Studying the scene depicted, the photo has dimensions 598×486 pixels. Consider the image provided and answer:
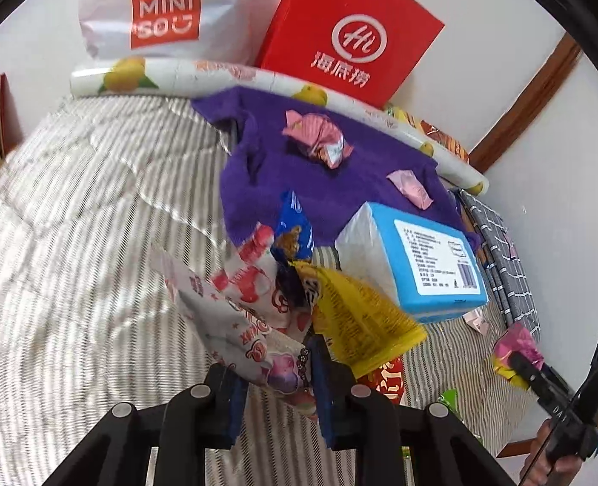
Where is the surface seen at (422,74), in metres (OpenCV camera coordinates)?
(0.291, -0.400, 0.466)

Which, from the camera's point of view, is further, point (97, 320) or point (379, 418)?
point (97, 320)

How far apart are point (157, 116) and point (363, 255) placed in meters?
0.27

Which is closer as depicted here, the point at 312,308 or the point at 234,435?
the point at 234,435

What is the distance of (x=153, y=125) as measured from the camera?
0.24 m

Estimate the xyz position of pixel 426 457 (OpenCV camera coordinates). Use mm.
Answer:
(37, 57, 48)

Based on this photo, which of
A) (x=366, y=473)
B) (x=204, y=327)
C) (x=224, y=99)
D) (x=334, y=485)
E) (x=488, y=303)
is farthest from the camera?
(x=488, y=303)

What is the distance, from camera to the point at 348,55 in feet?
1.06

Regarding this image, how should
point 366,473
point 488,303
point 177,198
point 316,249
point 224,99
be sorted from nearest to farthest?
point 366,473, point 177,198, point 316,249, point 224,99, point 488,303

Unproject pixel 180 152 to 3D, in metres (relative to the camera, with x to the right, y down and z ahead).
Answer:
(-0.114, -0.093, 0.229)

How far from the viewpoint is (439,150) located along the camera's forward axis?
1.473 ft

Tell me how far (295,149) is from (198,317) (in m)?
0.26

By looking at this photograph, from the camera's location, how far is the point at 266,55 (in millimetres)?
315

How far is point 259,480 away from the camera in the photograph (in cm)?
10.6

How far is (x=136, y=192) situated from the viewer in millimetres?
184

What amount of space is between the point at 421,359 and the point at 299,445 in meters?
0.14

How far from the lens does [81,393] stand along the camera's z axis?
91 mm

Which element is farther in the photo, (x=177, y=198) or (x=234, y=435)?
(x=177, y=198)

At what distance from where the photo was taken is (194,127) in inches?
10.24

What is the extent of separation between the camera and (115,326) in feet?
0.41

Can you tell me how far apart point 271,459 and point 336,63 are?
47.1cm

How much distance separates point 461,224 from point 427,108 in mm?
393

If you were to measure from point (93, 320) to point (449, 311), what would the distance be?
28.5cm
